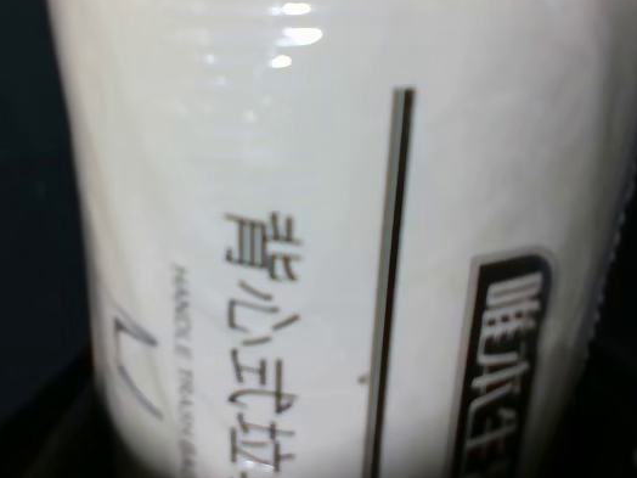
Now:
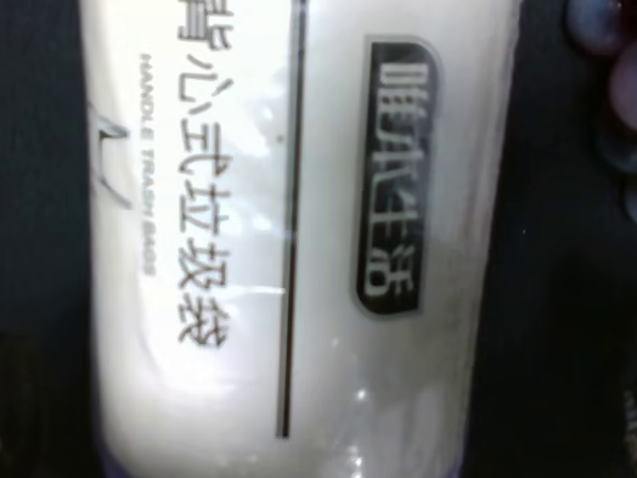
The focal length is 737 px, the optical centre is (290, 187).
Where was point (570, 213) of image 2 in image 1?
out of view
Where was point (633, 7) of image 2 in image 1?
out of view
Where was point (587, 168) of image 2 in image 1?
out of view
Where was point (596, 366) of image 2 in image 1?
out of view
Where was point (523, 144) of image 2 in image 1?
out of view
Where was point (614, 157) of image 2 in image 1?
out of view
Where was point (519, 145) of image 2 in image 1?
out of view
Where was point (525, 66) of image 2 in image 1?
out of view
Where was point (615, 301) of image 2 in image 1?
out of view
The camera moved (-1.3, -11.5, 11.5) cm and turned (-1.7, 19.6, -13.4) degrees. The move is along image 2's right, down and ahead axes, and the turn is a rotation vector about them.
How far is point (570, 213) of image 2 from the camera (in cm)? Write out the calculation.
In image 1: out of view, so can't triangulate
Estimated depth ≈ 17.5 cm
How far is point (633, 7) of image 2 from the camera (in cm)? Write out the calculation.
In image 1: out of view, so can't triangulate
Estimated depth ≈ 13.6 cm
